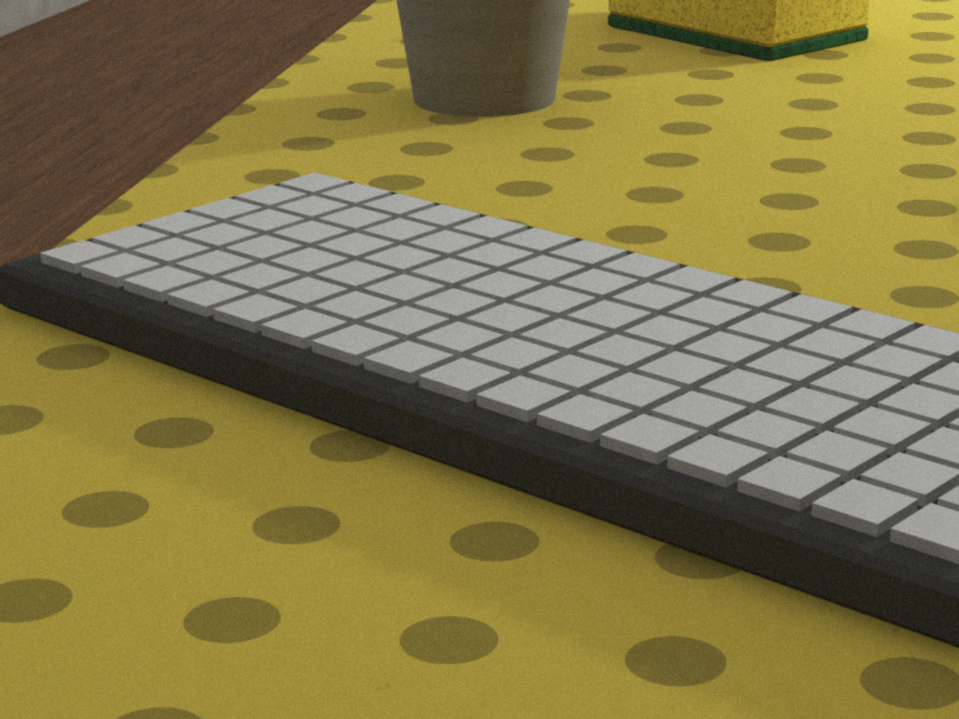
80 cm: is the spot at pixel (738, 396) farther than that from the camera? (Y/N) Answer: N
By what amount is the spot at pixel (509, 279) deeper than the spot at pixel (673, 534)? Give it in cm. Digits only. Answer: 12.3
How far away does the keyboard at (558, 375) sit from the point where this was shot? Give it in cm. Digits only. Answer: 50.3
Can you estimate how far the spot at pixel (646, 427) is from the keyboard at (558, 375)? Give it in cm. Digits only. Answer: 3.8
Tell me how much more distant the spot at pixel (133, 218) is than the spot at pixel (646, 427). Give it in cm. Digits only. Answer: 21.7
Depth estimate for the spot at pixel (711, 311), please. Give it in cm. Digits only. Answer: 54.6
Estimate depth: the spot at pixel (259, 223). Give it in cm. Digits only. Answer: 62.4
